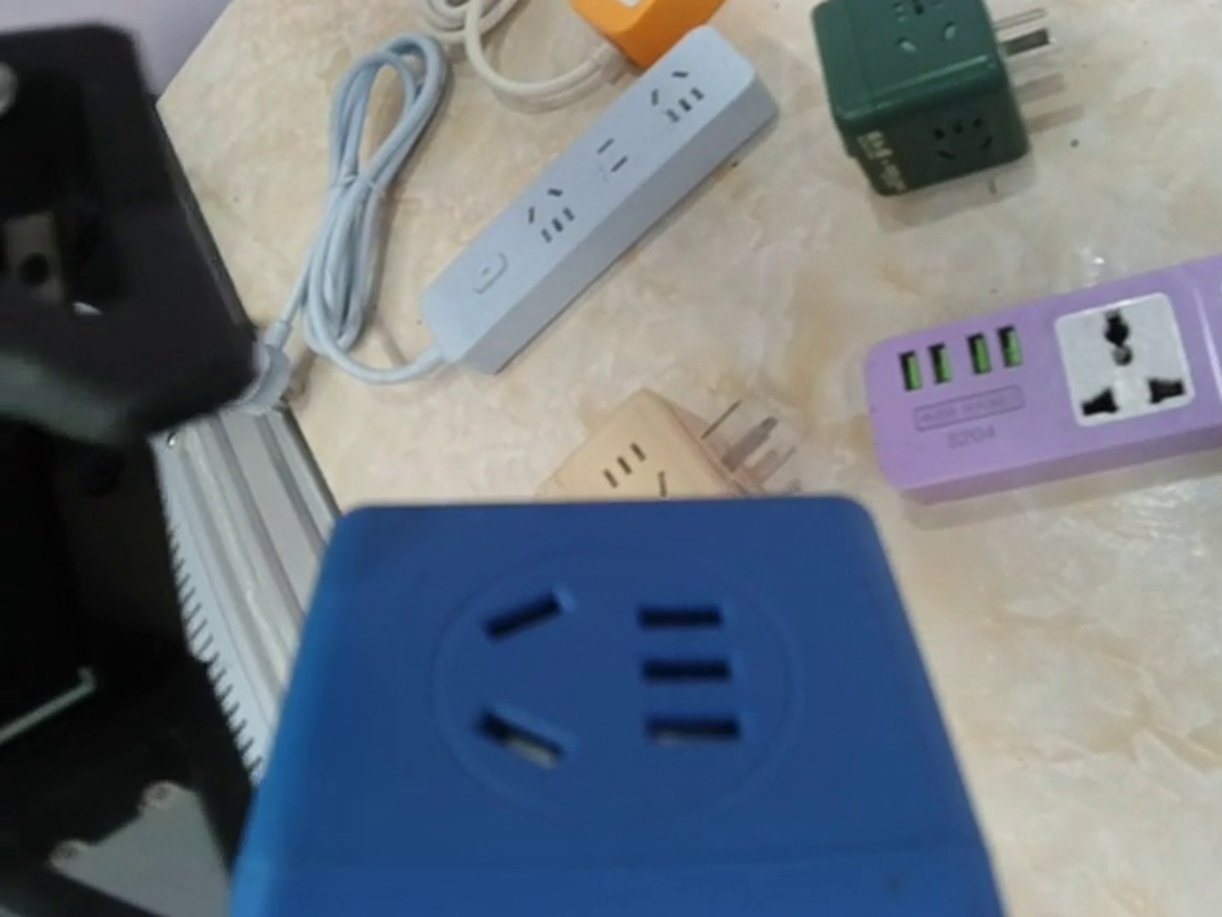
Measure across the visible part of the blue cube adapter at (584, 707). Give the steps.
True size ≈ 5.5 cm
Endpoints: (285, 707), (936, 707)
Size in pixels = 936 - 285 = 651 px
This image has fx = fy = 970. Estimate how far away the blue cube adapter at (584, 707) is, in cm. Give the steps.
Distance = focal length × true size / size in pixels = 970 × 5.5 / 651 = 8.2 cm
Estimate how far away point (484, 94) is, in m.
0.47
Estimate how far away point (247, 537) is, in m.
0.49
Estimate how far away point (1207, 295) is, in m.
0.25
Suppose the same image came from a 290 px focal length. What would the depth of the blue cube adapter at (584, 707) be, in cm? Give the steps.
Distance = focal length × true size / size in pixels = 290 × 5.5 / 651 = 2.5 cm
